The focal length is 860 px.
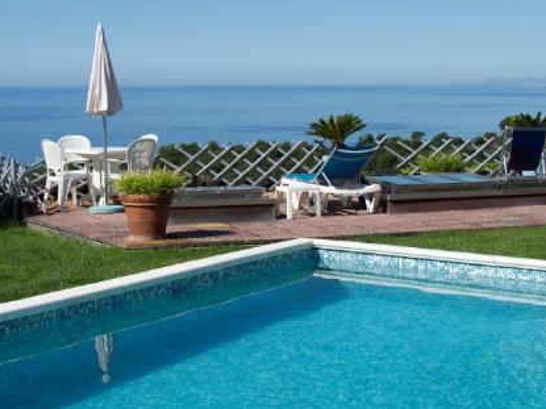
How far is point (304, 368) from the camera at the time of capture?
5.10 metres

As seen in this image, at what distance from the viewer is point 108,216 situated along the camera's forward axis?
1000cm

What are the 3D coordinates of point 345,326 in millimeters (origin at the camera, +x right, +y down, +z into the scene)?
(490, 828, 5952)

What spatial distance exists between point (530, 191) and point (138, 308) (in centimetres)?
647

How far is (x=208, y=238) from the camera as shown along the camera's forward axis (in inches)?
324

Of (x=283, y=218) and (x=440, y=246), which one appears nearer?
(x=440, y=246)

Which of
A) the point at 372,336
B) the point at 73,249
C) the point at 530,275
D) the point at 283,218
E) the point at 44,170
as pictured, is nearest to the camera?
the point at 372,336

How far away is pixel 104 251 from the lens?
7838mm

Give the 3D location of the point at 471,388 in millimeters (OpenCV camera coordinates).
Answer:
(1063, 983, 4733)

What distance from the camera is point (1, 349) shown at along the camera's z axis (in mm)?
5086

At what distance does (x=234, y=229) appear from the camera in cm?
892

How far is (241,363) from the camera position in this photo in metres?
5.20

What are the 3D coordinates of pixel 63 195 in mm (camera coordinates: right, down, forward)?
(-2677, -119, 10939)

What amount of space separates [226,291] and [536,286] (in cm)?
237

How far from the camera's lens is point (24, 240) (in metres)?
8.80

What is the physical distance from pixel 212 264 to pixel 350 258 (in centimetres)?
149

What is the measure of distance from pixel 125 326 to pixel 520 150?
23.0 feet

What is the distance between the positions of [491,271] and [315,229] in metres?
2.33

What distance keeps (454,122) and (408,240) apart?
49.2 meters

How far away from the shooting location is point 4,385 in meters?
4.69

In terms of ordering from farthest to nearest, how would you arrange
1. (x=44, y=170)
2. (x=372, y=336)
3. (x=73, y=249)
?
(x=44, y=170) > (x=73, y=249) > (x=372, y=336)

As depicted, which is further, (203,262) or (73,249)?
(73,249)

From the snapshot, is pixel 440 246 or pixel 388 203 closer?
pixel 440 246
